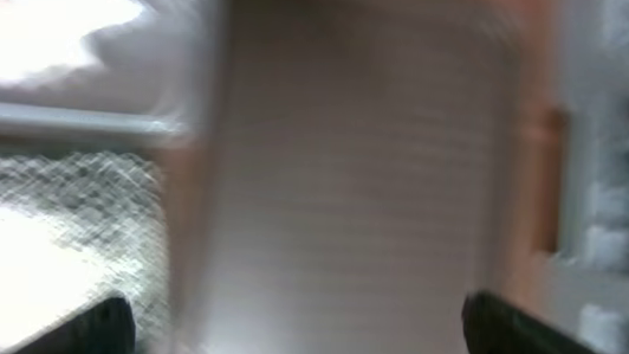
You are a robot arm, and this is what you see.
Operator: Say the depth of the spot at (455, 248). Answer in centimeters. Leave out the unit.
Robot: 37.3
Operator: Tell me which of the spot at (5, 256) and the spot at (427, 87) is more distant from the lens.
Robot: spot at (427, 87)
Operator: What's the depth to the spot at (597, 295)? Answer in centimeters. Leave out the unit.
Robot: 35.7
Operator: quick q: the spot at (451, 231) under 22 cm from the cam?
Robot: no
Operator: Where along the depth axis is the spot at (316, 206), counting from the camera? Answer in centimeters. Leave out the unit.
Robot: 33.9
